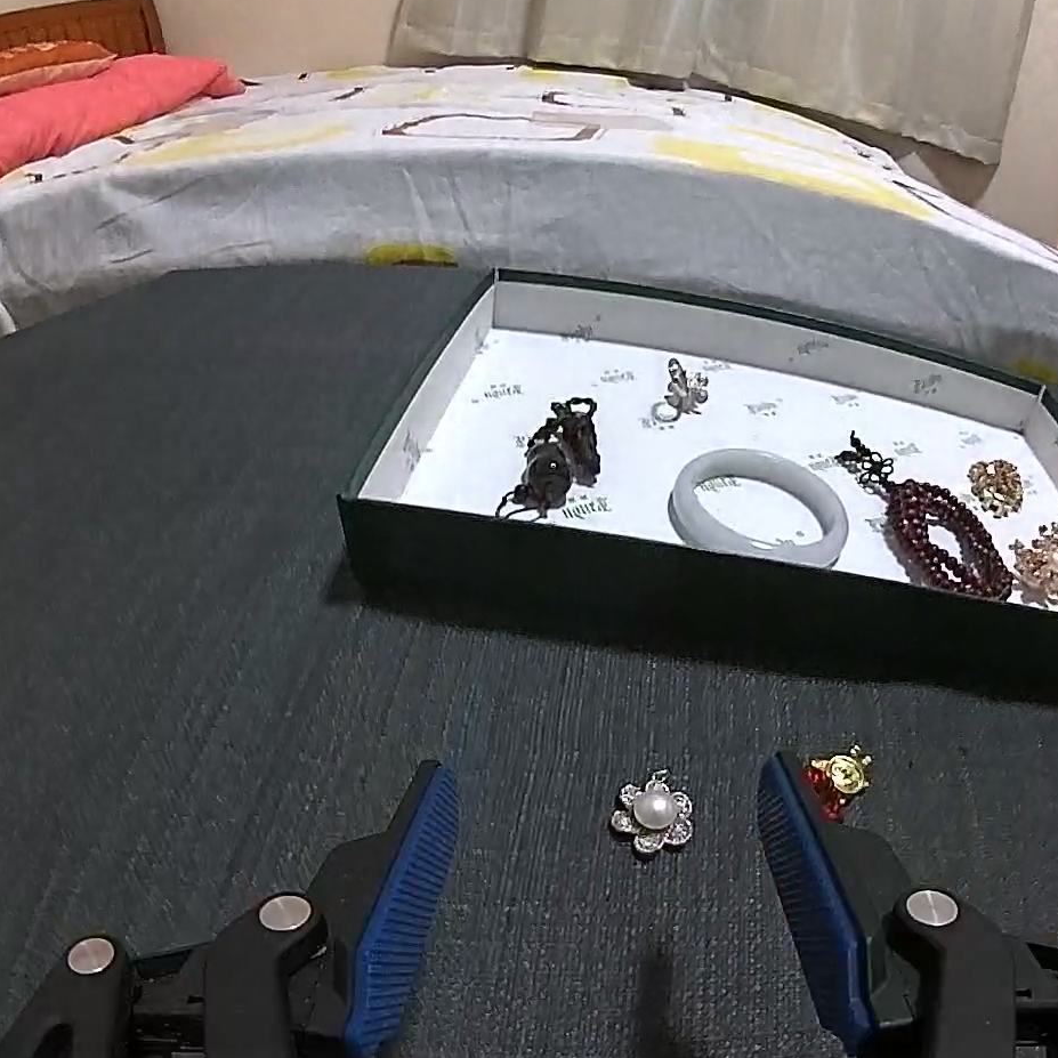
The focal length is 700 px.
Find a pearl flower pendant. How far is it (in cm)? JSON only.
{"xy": [654, 813], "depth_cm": 16.8}
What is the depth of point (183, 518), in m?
0.230
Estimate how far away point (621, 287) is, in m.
0.341
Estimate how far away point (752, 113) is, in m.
1.224
